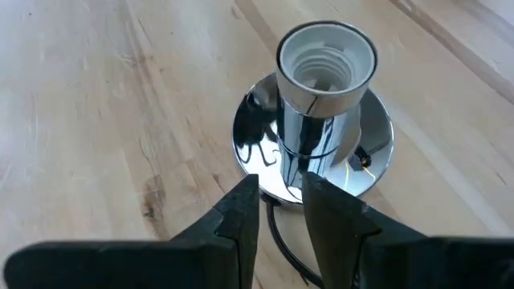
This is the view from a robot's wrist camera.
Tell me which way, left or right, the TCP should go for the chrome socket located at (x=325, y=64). right
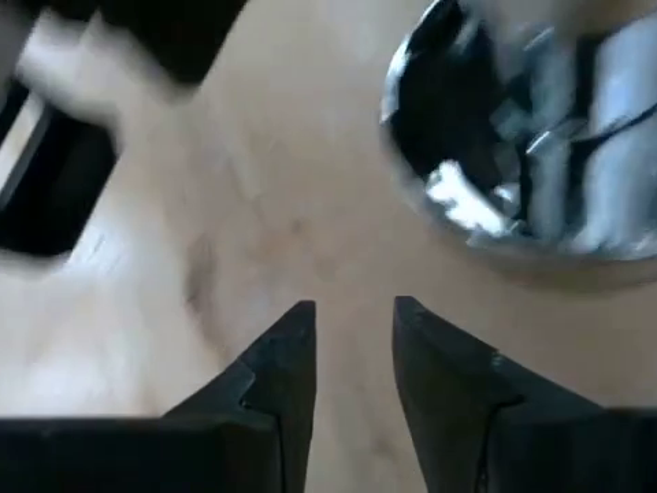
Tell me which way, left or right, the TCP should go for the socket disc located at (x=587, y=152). right
